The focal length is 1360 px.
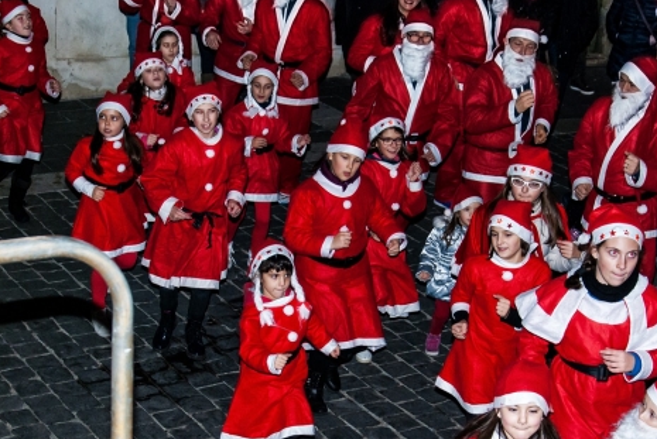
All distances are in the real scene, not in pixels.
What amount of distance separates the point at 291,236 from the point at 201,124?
124 cm

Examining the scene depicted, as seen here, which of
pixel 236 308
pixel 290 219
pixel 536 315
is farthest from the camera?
pixel 236 308

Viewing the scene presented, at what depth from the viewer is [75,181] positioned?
9.55 m

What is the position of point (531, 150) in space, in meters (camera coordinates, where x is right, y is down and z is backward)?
(1.30, -0.44, -8.64)

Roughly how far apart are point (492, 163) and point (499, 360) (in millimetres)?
2883

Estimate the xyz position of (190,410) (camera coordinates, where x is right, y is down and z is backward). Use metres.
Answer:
(-0.87, 1.20, -8.60)

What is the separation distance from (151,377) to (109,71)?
7187 mm

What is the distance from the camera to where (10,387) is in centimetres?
871

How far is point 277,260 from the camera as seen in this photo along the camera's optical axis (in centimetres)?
757

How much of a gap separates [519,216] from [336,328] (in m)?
1.40

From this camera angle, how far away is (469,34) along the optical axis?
12413 millimetres

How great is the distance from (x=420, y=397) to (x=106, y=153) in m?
2.80

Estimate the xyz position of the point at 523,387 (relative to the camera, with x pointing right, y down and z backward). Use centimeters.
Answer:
(85, 74, -594)

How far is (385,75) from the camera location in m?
11.0

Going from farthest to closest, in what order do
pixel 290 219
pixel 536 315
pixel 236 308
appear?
1. pixel 236 308
2. pixel 290 219
3. pixel 536 315

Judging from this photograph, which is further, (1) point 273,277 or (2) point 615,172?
(2) point 615,172

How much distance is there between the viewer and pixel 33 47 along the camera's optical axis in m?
11.5

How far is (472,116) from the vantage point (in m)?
10.6

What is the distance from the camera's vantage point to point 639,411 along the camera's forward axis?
619 centimetres

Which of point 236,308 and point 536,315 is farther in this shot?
point 236,308

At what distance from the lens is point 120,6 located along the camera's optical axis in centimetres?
1376

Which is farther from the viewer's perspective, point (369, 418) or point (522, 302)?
point (369, 418)

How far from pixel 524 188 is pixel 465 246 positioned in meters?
0.55
